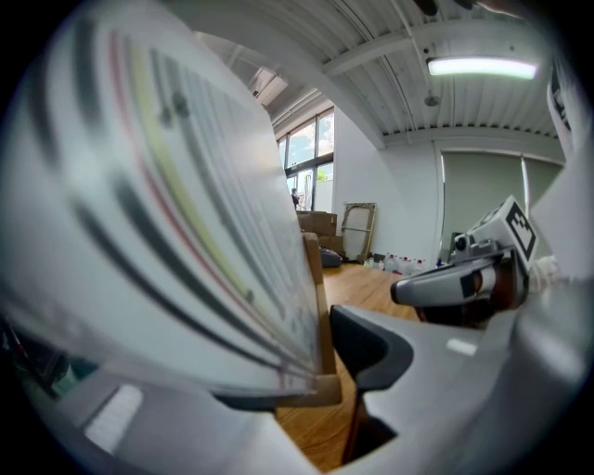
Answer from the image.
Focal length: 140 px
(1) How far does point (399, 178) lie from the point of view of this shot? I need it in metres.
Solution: 2.25
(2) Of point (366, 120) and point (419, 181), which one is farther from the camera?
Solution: point (419, 181)
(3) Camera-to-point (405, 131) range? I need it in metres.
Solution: 1.95
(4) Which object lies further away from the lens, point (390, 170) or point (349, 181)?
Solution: point (349, 181)
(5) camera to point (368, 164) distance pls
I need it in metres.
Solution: 2.67
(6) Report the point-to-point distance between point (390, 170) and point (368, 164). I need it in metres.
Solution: 0.51
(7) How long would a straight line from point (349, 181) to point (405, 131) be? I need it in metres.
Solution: 1.60
